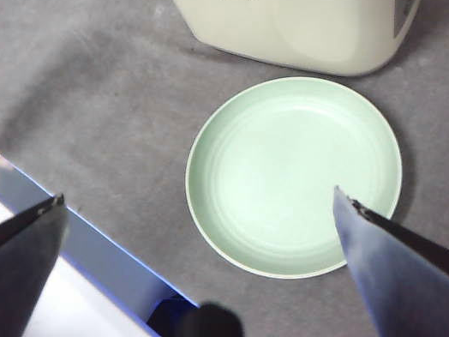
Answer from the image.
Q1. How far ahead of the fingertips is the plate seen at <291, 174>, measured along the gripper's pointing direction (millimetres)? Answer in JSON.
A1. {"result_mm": 224}

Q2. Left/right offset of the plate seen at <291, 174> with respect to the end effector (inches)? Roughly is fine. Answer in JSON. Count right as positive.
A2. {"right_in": 3}

